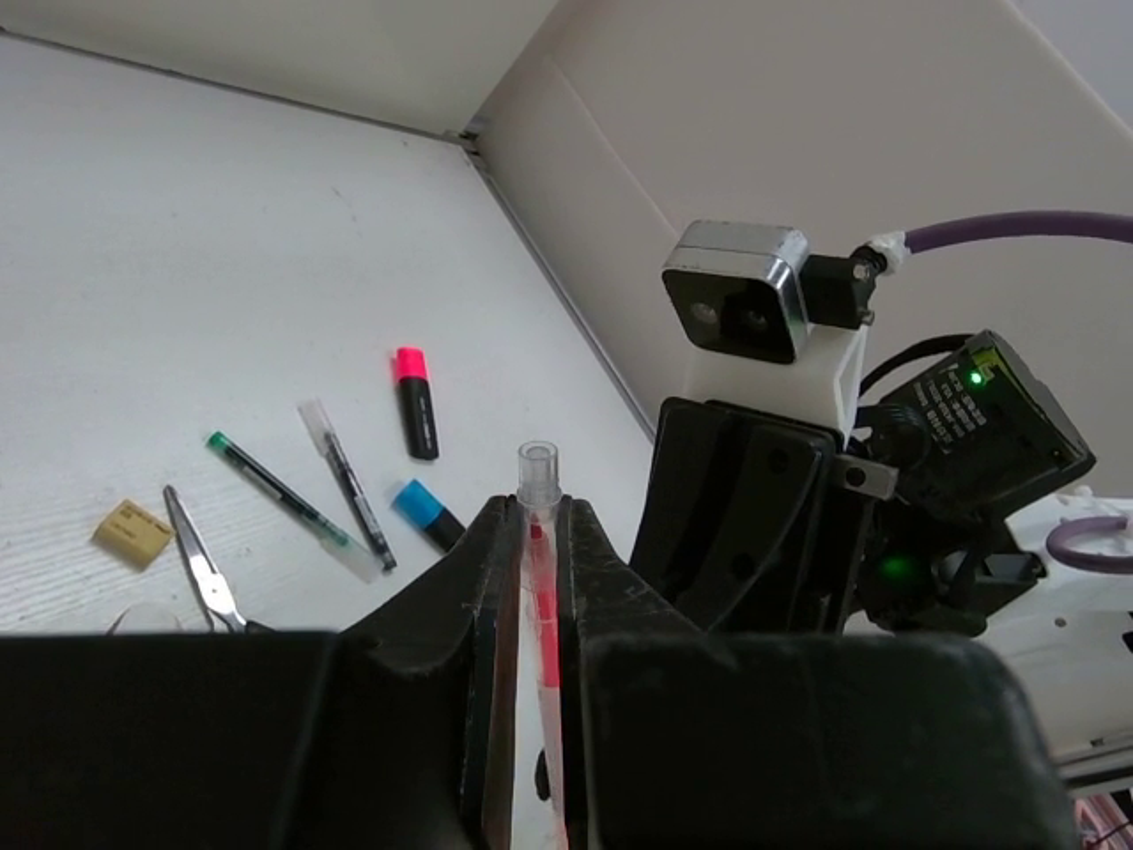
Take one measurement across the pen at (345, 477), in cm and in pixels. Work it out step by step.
Actual size ≈ 14.2 cm
Edges: (307, 402), (391, 568)
Size in pixels = sqrt((391 - 307)^2 + (568 - 402)^2) = 186 px
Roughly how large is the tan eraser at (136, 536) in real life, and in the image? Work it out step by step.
Actual size ≈ 3.2 cm
Edges: (108, 517), (160, 552)
Size in pixels = sqrt((160 - 108)^2 + (552 - 517)^2) = 63 px
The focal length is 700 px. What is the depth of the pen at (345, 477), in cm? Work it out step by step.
Depth = focal length * actual size / size in pixels = 700 * 14.2 / 186 = 53.4 cm
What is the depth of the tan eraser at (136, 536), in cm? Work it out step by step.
Depth = focal length * actual size / size in pixels = 700 * 3.2 / 63 = 35.6 cm
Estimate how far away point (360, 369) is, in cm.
57.5
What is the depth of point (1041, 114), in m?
0.630
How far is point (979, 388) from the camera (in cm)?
24.6
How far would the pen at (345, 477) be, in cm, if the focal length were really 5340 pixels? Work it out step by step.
Depth = focal length * actual size / size in pixels = 5340 * 14.2 / 186 = 407.7 cm
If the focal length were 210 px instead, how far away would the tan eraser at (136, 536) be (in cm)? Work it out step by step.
Depth = focal length * actual size / size in pixels = 210 * 3.2 / 63 = 10.7 cm
